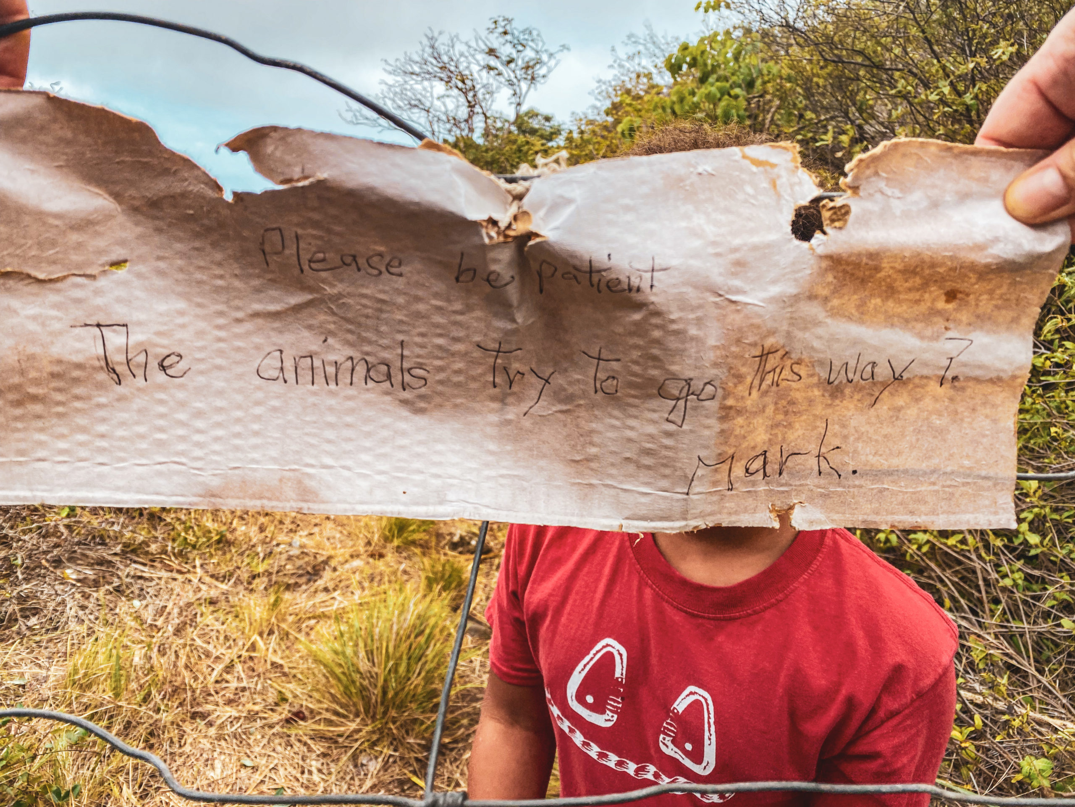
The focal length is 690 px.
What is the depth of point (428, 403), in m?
0.407
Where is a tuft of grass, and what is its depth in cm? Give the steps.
Position in the image: (386, 665)
Edge pixels: (373, 747), (401, 583)
Size in the image = sqrt((401 - 373)^2 + (747 - 583)^2) = 166 px
Actual size: about 33.5 cm
Distance from the camera = focal length * actual size / size in the image = 690 * 33.5 / 166 = 139.2 cm
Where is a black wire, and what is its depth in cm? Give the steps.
Position in the image: (454, 663)
Edge pixels: (426, 796), (484, 521)
Size in the image = sqrt((484 - 426)^2 + (796 - 521)^2) = 281 px
Actual size: about 17.9 cm
Distance from the camera = focal length * actual size / size in the image = 690 * 17.9 / 281 = 44.0 cm
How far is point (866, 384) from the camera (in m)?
0.409
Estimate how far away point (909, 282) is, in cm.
39.6
